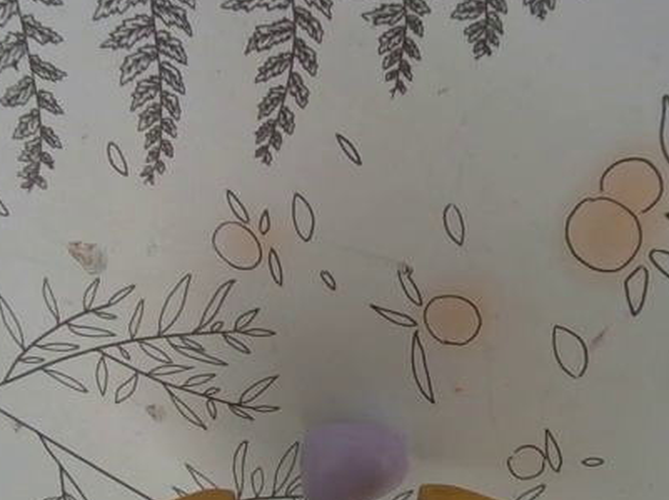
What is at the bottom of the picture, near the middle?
It is a smooth, rounded light purple object.
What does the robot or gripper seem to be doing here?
Reaching for or holding an object
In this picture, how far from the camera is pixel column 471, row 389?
10.0 centimetres
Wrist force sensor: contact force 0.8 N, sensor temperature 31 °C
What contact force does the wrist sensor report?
The wrist sensor reports a contact force of 0.8 N.
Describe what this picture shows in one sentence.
A rounded purple object sits between two orange-yellow gripper tips over a pale surface decorated with line drawings of leaves, fern-like fronds and peach-coloured circles.
